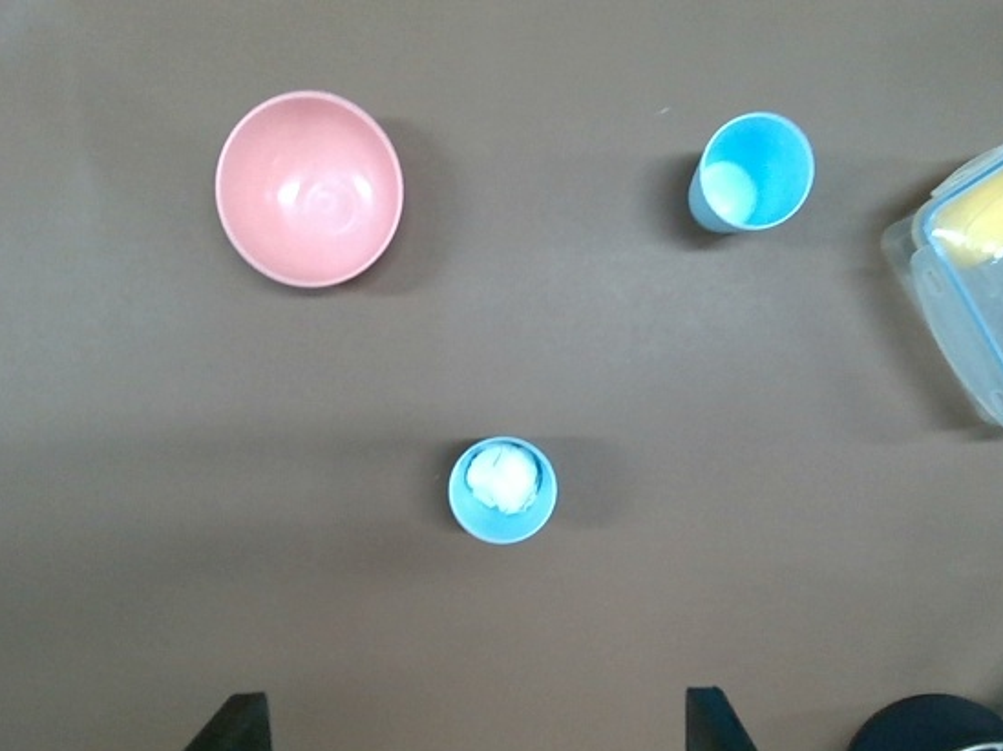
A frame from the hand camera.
If the image centre were the origin and the x-axis pointed right, would the blue cup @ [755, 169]'s x value be negative or positive?
Answer: positive
If you kept only the pixel columns with index below width / 2, would the blue cup still be visible?
Answer: no
